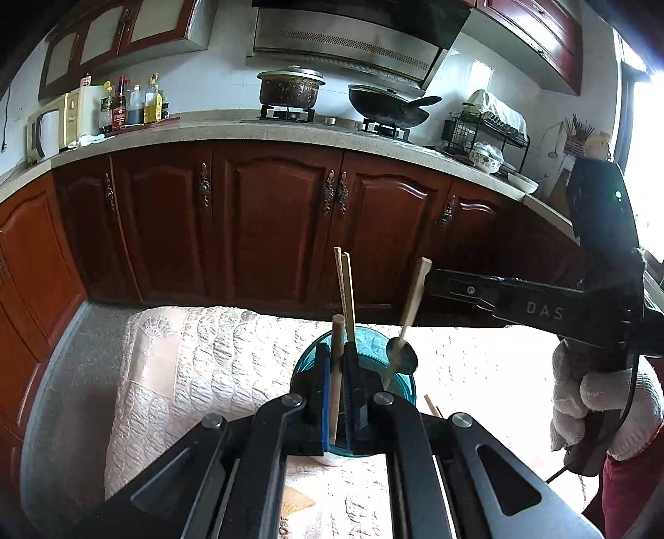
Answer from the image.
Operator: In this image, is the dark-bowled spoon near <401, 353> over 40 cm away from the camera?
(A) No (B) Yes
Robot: A
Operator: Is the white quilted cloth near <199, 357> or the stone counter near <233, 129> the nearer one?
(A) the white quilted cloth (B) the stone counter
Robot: A
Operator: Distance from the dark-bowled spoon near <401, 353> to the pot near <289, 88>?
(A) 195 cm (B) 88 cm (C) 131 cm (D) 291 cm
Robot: B
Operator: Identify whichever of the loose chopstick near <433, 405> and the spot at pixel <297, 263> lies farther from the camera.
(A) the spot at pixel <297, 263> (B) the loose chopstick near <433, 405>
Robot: A
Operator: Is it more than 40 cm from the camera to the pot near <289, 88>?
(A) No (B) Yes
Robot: B
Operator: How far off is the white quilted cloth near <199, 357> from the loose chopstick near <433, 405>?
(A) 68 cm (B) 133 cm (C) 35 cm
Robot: C
